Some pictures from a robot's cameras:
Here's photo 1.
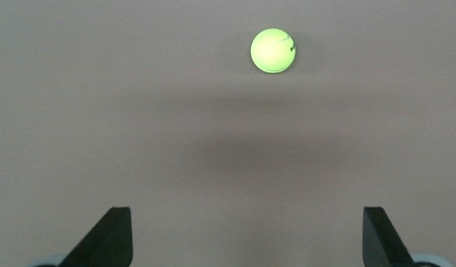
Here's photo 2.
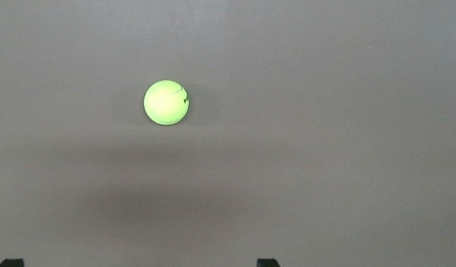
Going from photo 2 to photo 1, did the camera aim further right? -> No
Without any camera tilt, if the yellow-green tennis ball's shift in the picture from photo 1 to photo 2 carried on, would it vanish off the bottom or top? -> Bottom
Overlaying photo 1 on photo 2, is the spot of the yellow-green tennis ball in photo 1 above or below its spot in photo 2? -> Above
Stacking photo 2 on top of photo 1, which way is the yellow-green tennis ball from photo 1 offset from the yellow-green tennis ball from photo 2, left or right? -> Right
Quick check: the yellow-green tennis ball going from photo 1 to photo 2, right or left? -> Left
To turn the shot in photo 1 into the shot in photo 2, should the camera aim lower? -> No
